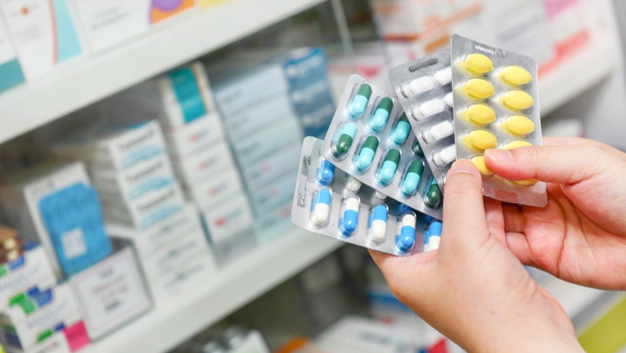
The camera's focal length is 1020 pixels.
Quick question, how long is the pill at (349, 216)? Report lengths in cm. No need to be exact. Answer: 2 centimeters.
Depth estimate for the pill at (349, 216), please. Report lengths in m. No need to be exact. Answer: 0.49 meters.
